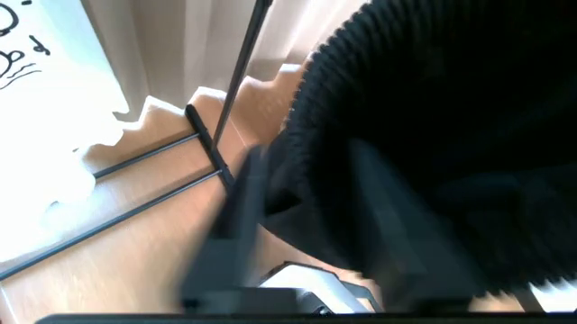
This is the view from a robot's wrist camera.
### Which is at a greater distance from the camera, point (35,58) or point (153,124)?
Point (153,124)

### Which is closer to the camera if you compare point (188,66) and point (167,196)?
Point (188,66)

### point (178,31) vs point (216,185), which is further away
Point (216,185)

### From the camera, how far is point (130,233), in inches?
Roughly 38 inches

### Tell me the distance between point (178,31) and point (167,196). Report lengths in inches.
Roughly 23 inches

